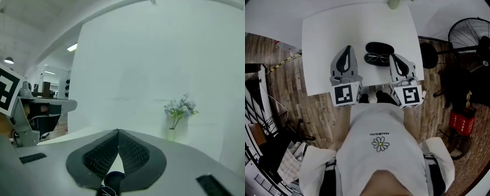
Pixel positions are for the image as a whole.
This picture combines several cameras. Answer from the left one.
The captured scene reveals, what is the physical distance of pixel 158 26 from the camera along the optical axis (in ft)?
1.639

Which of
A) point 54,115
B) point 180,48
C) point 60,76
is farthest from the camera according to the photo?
point 60,76

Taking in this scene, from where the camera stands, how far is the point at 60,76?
3.717 metres

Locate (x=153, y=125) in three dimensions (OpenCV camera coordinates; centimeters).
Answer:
(20.3, 18.6, 52.7)

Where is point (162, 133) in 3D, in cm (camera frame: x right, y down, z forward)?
(26.4, 23.4, 49.8)

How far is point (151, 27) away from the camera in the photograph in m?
0.521

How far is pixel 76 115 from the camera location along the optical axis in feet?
2.734

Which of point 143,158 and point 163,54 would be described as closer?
point 143,158

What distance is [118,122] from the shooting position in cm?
62.7

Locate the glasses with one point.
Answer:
[107, 193]

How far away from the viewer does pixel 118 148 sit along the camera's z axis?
108 mm

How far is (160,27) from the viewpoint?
49.3 cm

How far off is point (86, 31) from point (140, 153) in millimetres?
1315

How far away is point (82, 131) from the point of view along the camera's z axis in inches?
22.96

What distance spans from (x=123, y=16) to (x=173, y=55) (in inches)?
26.76

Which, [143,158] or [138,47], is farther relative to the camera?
[138,47]

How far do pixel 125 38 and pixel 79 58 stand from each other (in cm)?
59.3

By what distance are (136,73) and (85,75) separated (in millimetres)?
543
